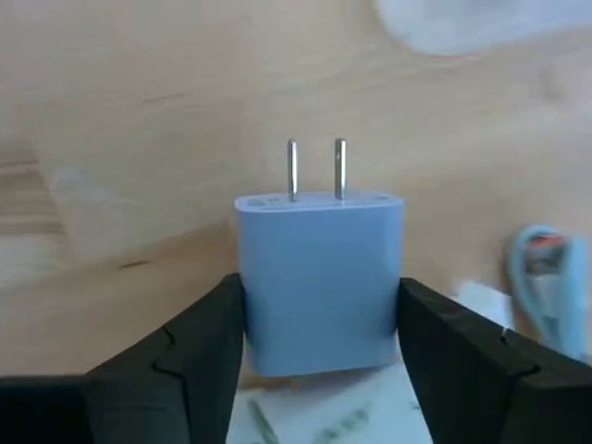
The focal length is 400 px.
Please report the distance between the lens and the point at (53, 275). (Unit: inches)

Roughly 4.7in from the viewpoint.

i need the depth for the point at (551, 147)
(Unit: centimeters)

The camera is 14.6cm from the point at (551, 147).

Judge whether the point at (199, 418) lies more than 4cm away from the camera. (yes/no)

yes

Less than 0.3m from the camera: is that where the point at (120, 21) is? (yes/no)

yes

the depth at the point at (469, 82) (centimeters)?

The camera is 13.6cm from the point at (469, 82).

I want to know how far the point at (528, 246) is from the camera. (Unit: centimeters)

Approximately 14.7cm.

